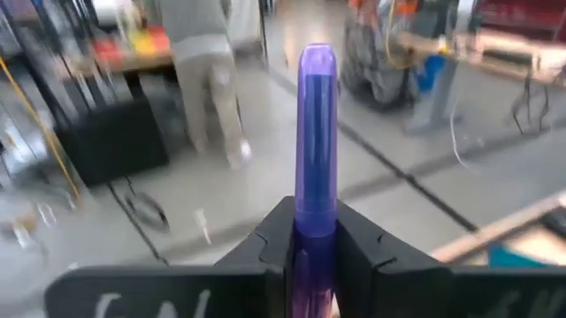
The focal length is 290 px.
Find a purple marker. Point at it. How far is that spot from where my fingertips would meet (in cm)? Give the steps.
Where the fingertips would meet: at (312, 211), depth ≈ 11.0 cm
Purple marker: at (316, 140), depth ≈ 7.9 cm
Ahead = object depth − fingertip depth = 7.9 − 11.0 = -3.1 cm
Right of the fingertips ≈ -0.2 cm
Down from the fingertips ≈ -2.5 cm
Straight-line distance = √(ahead² + right² + down²) = √((-3.1)² + (-0.2)² + (-2.5)²) = 4.0 cm
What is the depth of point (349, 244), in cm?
7.3
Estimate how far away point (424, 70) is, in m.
3.209
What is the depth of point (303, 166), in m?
0.081
